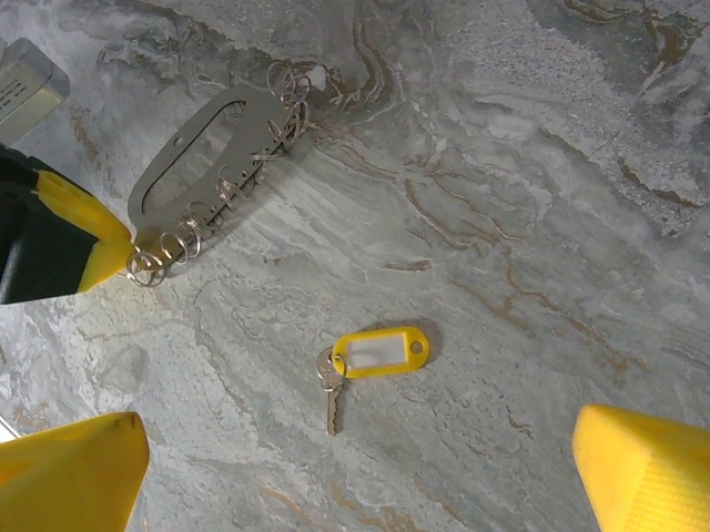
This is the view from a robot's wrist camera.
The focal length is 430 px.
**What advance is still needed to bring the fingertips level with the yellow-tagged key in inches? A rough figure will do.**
4 inches.

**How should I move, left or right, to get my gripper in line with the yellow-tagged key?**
Right, judging by the image.

